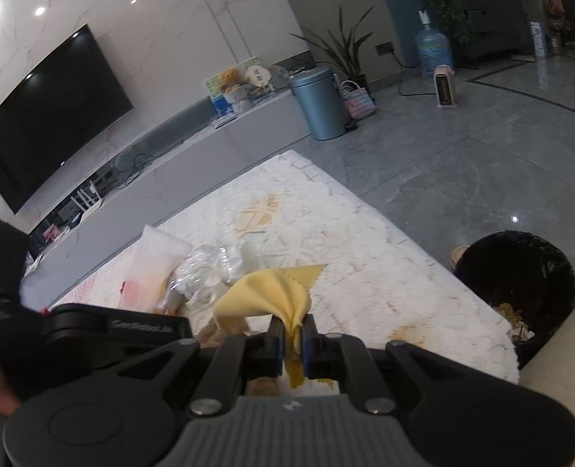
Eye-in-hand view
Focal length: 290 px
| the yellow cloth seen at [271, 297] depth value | 13.7 cm |
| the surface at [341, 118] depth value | 160.2 cm |
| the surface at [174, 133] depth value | 179.2 cm |
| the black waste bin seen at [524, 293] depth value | 43.6 cm |
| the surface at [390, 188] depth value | 108.7 cm |
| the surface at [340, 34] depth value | 172.6 cm |
